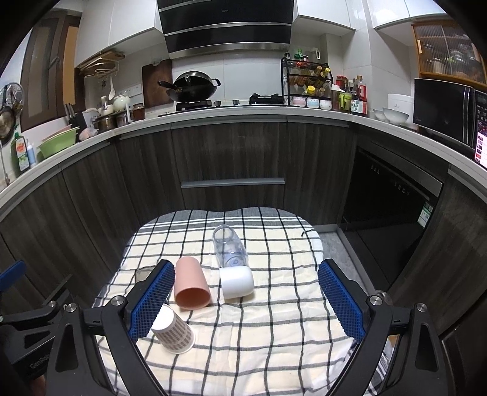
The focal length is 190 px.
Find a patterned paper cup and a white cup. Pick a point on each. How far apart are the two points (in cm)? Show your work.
Patterned paper cup: at (171, 330), depth: about 22.8 cm
White cup: at (237, 279), depth: about 34.7 cm
Gap in the image plane: about 11.1 cm
Depth gap = 34.7 - 22.8 = 11.9 cm
Distance = sqrt(gap in the image plane^2 + depth gap^2) = sqrt(11.1^2 + 11.9^2) = 16.3 cm
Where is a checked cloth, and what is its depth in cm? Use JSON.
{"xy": [278, 340], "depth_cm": 28.1}
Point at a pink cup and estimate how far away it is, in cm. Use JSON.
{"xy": [185, 285], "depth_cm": 32.2}
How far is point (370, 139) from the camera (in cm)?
72.1
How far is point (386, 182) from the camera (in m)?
0.647
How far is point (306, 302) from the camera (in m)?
0.347
